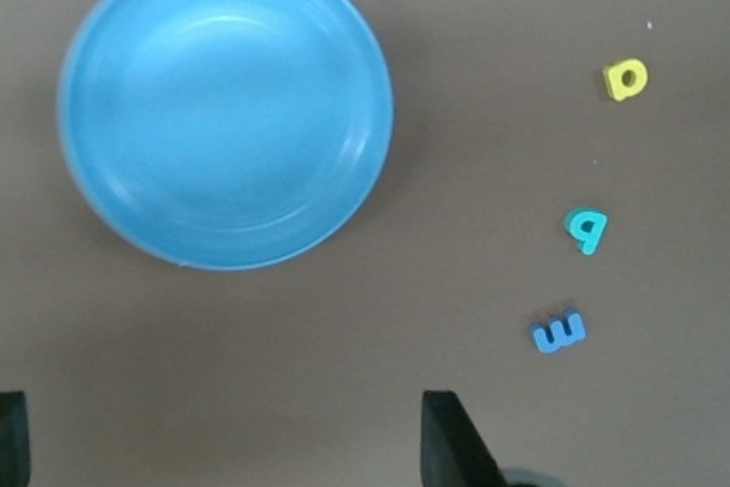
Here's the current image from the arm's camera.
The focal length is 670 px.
Is the gripper lined up with the blue plate at (x=226, y=102) to within 4 cm?
No.
